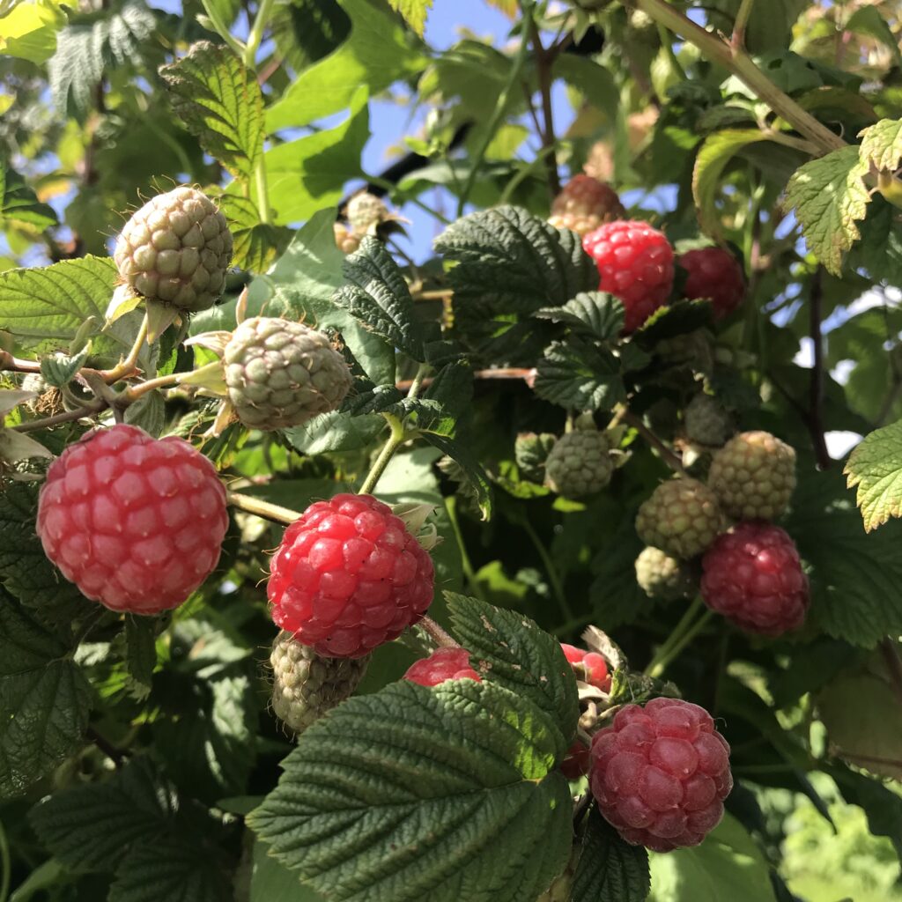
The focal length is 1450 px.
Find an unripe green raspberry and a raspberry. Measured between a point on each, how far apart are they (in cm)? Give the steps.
Unripe green raspberry: at (283, 373), depth: about 16.7 cm
Raspberry: at (133, 519), depth: about 16.5 cm
Gap across the image: about 2.4 cm
Depth gap = 16.7 - 16.5 = 0.2 cm
Straight-line distance = sqrt(gap across the image^2 + depth gap^2) = sqrt(2.4^2 + 0.2^2) = 2.4 cm
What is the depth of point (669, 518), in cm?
22.7
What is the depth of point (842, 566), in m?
0.240
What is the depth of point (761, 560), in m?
0.222
